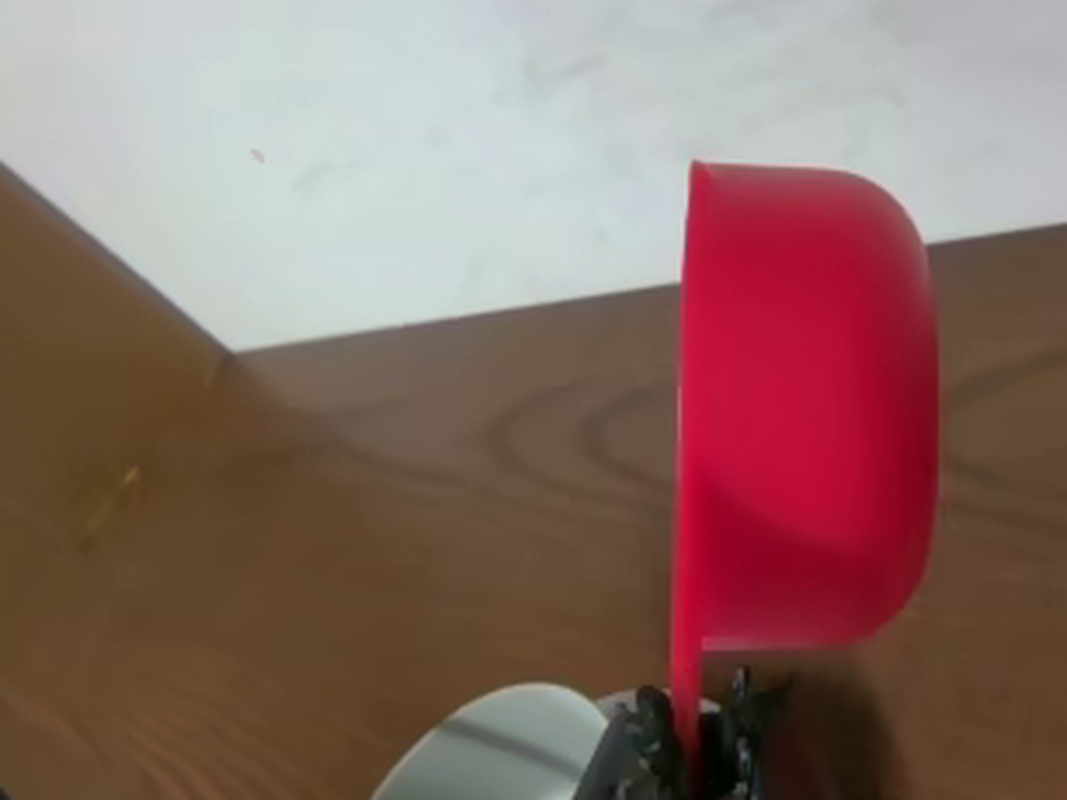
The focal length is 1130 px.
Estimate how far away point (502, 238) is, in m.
0.68
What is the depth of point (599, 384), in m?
0.61
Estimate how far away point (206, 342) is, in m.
1.04
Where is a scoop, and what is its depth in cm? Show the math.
Pixel: (808, 311)
Opposite edges: (680, 436), (937, 444)
Apparent size = √((937 - 680)² + (444 - 436)²) = 257 px
Physical size ≈ 2.1 cm
Distance from the camera = focal length · physical size / apparent size = 1130 · 2.1 / 257 = 9.2 cm
